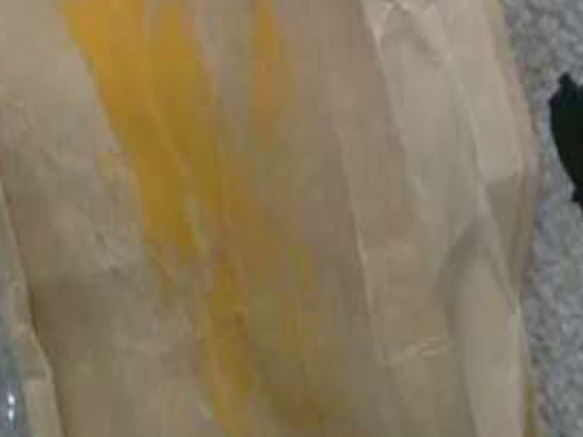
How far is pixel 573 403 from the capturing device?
0.180 metres

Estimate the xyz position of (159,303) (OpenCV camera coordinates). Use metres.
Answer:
(-0.022, 0.010, 0.116)

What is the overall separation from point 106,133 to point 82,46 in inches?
0.45

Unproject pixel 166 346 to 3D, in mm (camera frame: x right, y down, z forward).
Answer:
(-21, 16, 117)

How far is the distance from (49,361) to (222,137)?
0.041 metres

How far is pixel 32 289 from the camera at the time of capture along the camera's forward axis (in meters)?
0.115

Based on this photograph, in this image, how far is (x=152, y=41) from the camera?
11.0 centimetres

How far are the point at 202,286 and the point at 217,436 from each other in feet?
0.063

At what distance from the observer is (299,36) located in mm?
103

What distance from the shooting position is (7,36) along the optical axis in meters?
0.111

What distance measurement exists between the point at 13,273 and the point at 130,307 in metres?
0.020

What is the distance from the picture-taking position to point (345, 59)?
0.102 metres

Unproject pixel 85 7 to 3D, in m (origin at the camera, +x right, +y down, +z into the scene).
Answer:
(-0.034, -0.026, 0.111)

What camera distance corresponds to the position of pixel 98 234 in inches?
4.52

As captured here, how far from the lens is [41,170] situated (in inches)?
4.47

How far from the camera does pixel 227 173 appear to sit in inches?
4.36

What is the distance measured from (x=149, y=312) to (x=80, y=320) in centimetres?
1.2
